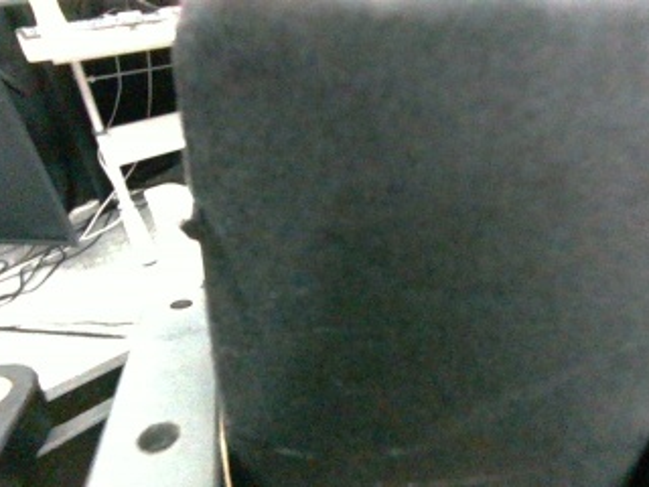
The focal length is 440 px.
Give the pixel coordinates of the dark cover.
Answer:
(467, 244)

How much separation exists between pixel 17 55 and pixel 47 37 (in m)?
0.168

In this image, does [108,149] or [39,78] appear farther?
[108,149]

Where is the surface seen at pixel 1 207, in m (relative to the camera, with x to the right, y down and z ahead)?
(-1.063, -0.117, 1.502)

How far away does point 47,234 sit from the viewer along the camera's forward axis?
5.109ft

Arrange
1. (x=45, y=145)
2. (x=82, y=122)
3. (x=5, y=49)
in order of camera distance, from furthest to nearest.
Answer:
(x=82, y=122) → (x=45, y=145) → (x=5, y=49)

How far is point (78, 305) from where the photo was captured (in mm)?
1414

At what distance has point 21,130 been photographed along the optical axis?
4.348 feet

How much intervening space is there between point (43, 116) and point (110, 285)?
0.572m

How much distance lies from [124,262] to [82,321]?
29.6 centimetres

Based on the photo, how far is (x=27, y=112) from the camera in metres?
1.365

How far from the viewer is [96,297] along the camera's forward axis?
1.447 metres

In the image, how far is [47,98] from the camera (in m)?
1.448

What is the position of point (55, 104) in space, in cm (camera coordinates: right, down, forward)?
(-87.5, -45.4, 148.0)

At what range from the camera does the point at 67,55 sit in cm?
119.6

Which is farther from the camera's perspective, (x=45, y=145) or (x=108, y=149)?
(x=108, y=149)

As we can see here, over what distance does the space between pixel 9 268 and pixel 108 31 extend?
2.984 feet

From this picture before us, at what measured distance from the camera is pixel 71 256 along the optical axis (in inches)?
65.10
